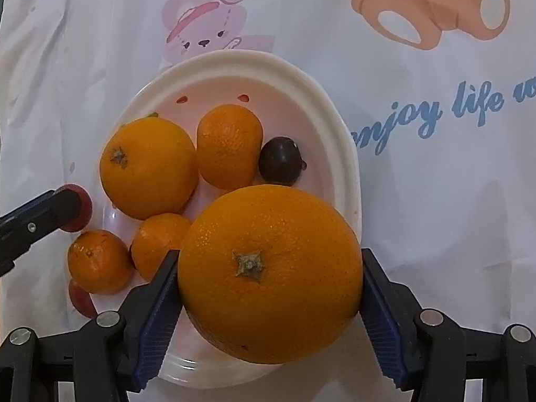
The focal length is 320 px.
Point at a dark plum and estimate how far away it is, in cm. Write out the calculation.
Location: (280, 160)
Opposite edges: (258, 157), (306, 164)
Size in pixels = √((306 - 258)² + (164 - 157)²) = 49 px
Actual size ≈ 2.5 cm
Depth = focal length · actual size / size in pixels = 320 · 2.5 / 49 = 16.3 cm
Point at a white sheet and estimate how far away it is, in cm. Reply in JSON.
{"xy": [466, 191], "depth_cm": 12.8}
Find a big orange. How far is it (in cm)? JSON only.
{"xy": [270, 273], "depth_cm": 8.5}
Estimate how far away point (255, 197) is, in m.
0.100
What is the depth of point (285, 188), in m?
0.105
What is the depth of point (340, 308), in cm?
9.0
